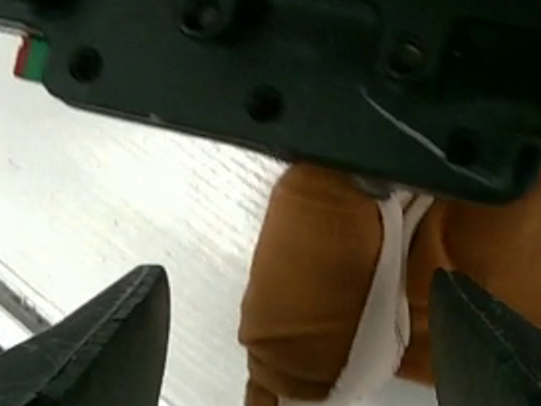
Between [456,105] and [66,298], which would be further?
[66,298]

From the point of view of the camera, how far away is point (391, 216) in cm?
15.7

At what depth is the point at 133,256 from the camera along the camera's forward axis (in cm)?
20.8

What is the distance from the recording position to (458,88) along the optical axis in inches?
2.87

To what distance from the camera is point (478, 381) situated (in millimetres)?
96

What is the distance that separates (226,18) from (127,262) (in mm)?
142

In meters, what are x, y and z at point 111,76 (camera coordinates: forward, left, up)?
(0.082, 0.017, 0.013)

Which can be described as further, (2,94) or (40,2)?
(2,94)

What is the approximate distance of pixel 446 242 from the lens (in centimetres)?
17.8

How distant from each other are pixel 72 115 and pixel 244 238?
0.182 feet

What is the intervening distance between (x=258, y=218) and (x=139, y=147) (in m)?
0.036

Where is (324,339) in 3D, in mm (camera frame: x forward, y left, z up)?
(158, -11, -27)

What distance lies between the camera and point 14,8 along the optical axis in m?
0.083

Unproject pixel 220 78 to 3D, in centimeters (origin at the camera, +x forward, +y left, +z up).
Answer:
(7.9, 0.5, 1.3)

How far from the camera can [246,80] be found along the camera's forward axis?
0.257 feet

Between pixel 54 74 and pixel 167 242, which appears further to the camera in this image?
pixel 167 242

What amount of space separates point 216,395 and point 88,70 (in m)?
0.141

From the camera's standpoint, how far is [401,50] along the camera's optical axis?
0.072 m

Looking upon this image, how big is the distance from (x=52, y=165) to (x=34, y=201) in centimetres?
1.1

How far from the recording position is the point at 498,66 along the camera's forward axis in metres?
0.072
